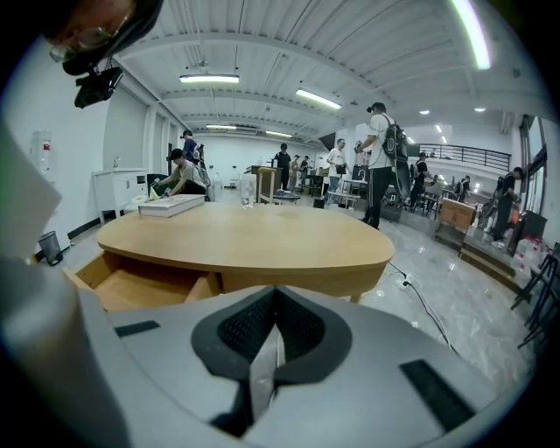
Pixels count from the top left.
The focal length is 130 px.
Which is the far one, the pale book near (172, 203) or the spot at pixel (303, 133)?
The spot at pixel (303, 133)
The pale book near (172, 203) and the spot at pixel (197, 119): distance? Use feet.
18.1ft
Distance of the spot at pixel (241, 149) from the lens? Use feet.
15.7ft
